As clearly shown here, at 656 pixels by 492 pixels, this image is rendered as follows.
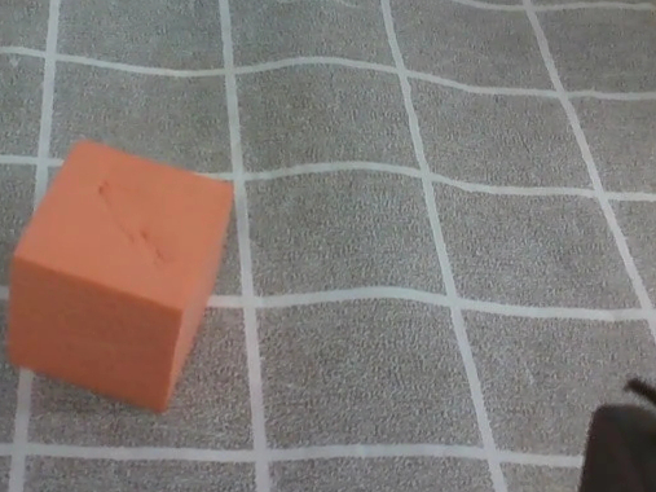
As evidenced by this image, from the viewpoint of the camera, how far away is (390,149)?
0.298 m

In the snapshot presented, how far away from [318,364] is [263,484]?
32 mm

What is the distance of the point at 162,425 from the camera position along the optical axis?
0.757ft

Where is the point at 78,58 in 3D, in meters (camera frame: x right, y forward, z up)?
(-0.065, 0.299, 0.049)

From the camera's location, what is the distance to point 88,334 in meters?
0.217

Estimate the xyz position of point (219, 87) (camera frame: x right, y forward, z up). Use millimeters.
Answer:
(-28, 303, 42)

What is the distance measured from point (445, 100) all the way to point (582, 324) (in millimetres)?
77

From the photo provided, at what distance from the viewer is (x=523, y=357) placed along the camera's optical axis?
0.861 ft

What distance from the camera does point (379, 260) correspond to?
27.2 centimetres

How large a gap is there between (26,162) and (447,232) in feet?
0.333

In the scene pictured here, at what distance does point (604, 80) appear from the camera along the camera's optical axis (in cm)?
33.8

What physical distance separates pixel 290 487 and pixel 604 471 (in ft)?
0.403

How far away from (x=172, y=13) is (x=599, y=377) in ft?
0.492

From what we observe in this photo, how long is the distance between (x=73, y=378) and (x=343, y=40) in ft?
0.455

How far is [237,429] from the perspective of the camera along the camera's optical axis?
0.234m

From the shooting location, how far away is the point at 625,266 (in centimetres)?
28.9

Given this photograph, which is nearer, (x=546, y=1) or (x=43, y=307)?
(x=43, y=307)

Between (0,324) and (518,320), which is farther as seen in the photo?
(518,320)

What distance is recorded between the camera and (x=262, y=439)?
23.3 centimetres

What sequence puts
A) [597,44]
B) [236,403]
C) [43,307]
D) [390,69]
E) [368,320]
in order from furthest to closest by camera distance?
[597,44], [390,69], [368,320], [236,403], [43,307]

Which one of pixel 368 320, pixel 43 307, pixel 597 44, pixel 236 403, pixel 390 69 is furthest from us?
pixel 597 44

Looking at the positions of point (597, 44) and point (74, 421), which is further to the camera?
point (597, 44)

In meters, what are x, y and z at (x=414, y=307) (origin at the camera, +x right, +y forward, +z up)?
(0.019, 0.265, -0.014)
